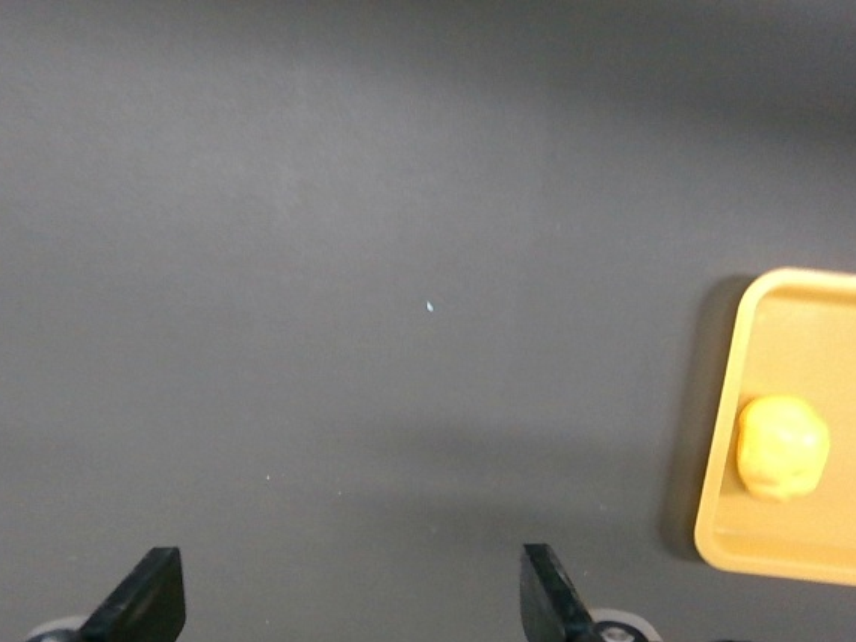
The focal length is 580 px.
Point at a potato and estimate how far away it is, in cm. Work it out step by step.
Position in the image: (782, 444)
Edges: (783, 394), (783, 500)
Apparent size = 500 - 394 = 106 px
Real size ≈ 8.8 cm
Distance from the camera = focal length · real size / apparent size = 580 · 8.8 / 106 = 48.2 cm
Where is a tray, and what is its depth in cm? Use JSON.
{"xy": [722, 544], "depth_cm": 51.1}
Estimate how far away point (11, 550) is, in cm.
54.9
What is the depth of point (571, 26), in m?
0.469
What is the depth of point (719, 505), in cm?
52.0
